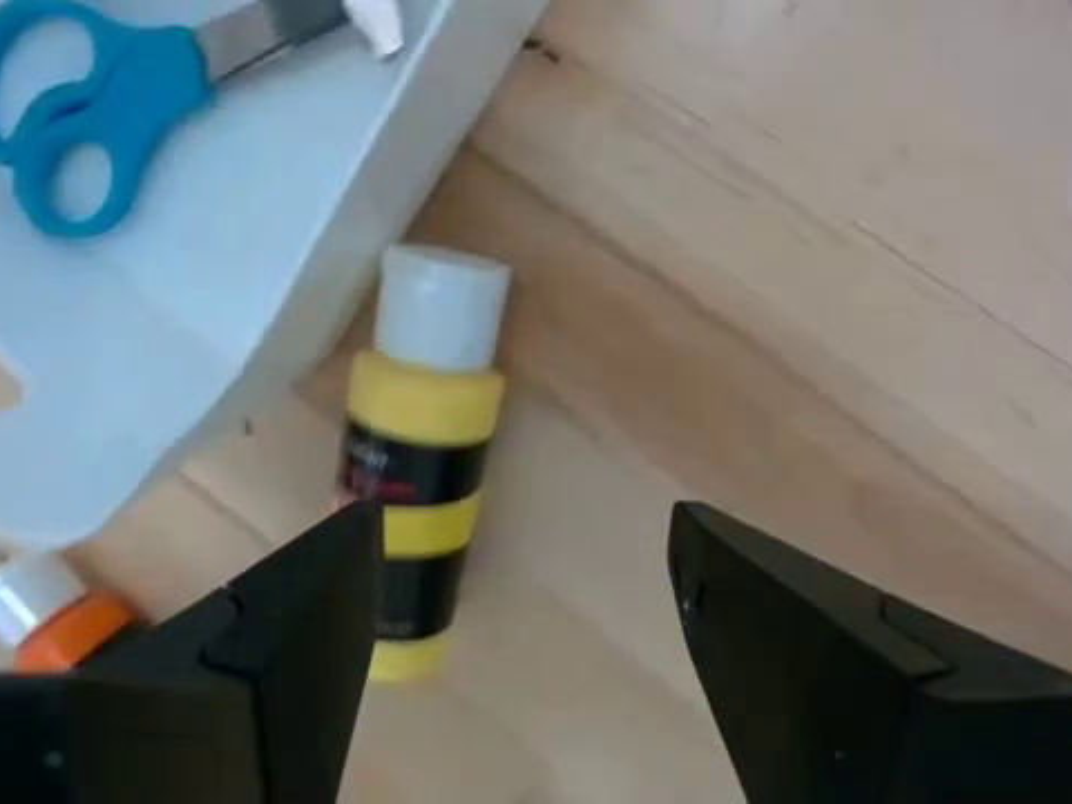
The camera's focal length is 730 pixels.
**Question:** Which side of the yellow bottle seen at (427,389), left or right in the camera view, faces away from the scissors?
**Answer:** right

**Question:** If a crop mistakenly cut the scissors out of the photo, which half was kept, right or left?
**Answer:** right

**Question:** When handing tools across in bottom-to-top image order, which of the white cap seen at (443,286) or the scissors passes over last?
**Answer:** the scissors

